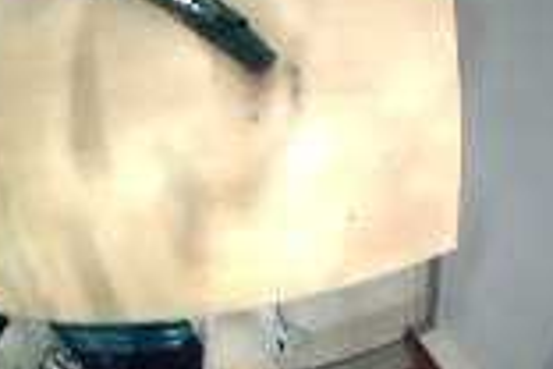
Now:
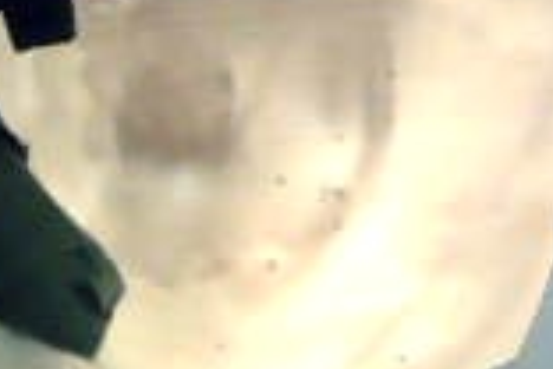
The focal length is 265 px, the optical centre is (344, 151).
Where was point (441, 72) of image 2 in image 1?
[350, 12]
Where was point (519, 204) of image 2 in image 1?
[413, 95]
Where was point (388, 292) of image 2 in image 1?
[330, 151]
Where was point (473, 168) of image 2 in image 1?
[375, 66]
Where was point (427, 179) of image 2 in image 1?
[346, 70]
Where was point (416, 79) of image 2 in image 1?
[335, 15]
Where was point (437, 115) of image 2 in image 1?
[349, 34]
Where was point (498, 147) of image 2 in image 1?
[390, 55]
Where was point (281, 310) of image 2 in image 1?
[260, 163]
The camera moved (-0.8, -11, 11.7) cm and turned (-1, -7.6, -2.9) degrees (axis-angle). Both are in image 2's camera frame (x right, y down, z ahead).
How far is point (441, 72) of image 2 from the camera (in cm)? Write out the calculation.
Same point in image 1: (350, 12)
Lens distortion: too large to triangulate
Estimated depth ≈ 14.9 cm
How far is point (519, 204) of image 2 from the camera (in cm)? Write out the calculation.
Same point in image 1: (413, 95)
Lens distortion: too large to triangulate
Estimated depth ≈ 18.4 cm
